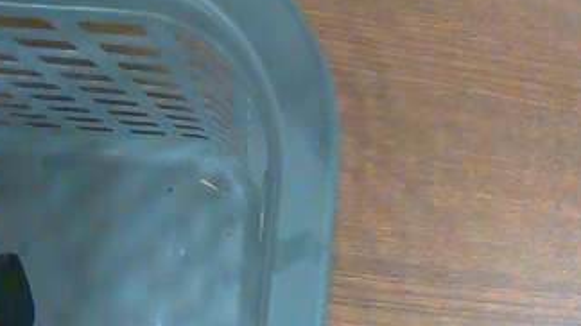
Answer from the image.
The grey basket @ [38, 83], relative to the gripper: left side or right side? left
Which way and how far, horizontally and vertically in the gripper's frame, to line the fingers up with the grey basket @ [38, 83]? left 5.9 inches, then down 2.6 inches
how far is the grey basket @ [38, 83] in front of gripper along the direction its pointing 8.0 inches
